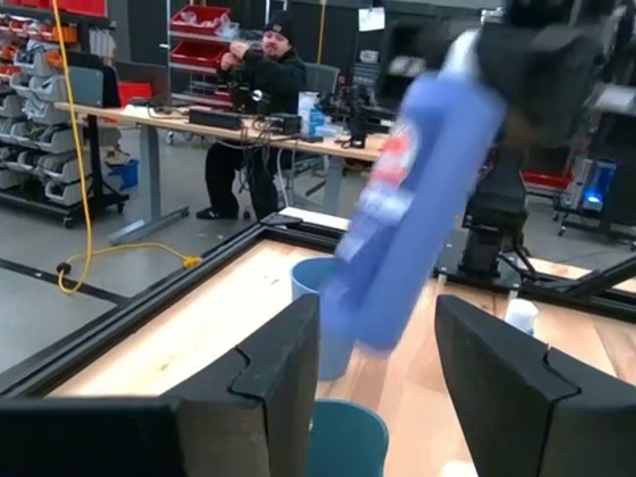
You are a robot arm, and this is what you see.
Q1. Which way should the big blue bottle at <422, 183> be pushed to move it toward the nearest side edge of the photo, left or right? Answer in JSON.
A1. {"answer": "right"}

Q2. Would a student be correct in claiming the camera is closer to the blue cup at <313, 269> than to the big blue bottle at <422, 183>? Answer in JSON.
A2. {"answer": "no"}

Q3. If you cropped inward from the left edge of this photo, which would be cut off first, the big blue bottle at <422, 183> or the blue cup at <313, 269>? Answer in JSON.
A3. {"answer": "the blue cup"}

